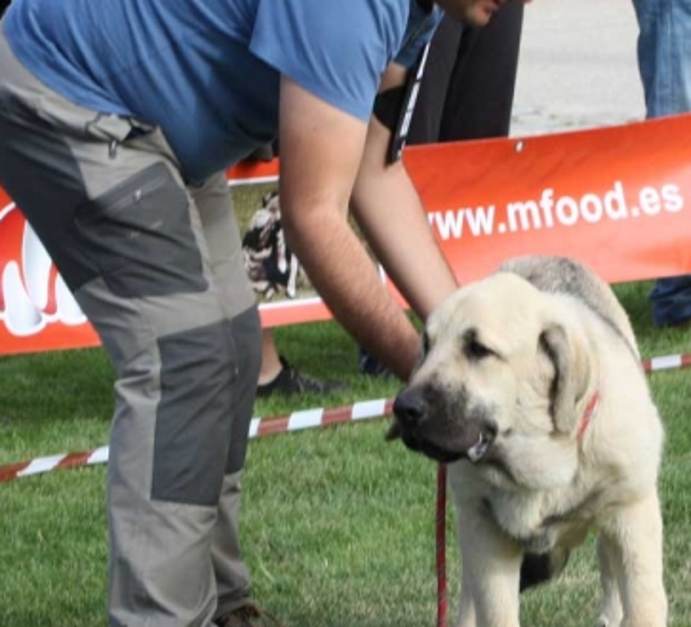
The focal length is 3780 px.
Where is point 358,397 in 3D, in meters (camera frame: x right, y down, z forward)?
(0.05, 0.29, 13.01)

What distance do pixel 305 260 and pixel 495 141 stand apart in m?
6.28

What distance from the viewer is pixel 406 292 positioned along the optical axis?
811cm

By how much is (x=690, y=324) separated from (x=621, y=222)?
0.62 m

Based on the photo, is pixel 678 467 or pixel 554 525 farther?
pixel 678 467

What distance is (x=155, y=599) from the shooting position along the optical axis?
7.47 m

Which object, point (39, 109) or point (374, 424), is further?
point (374, 424)

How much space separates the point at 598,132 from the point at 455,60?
879 mm

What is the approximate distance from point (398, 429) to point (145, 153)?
80cm

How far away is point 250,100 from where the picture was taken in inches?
293

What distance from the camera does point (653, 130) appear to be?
13985mm

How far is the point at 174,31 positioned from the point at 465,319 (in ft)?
2.61

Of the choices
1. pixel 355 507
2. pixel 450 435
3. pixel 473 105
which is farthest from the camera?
pixel 473 105

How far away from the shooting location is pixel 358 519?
35.0 ft

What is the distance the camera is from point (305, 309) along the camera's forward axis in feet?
43.3

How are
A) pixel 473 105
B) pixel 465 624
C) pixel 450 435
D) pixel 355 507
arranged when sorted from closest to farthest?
pixel 450 435
pixel 465 624
pixel 355 507
pixel 473 105

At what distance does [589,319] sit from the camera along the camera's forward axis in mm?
7971

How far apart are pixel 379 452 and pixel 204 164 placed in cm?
414

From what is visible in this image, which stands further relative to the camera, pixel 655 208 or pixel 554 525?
pixel 655 208

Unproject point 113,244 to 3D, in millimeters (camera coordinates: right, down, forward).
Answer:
(-459, -135, 7466)

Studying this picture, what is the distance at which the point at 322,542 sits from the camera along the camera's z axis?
1037cm

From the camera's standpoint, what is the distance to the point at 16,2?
7.77 metres

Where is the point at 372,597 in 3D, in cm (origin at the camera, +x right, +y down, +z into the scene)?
(7, 72, 964)
